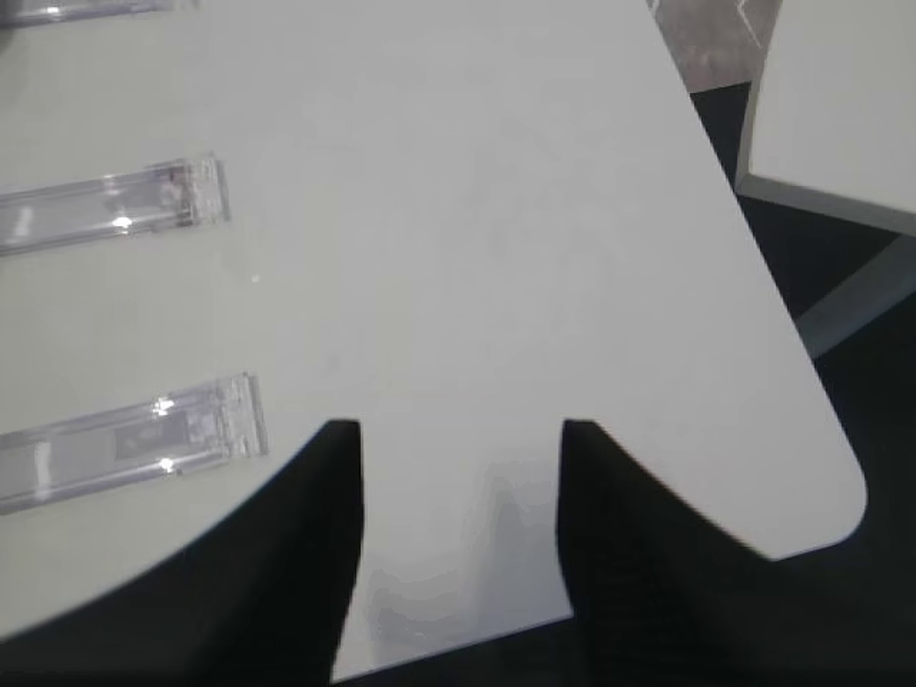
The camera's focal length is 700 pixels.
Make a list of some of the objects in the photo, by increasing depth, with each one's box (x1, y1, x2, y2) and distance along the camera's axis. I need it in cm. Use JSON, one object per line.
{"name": "clear plastic tube", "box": [0, 374, 268, 514], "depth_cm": 31.8}
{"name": "clear plastic tube", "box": [0, 156, 228, 255], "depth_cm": 36.2}

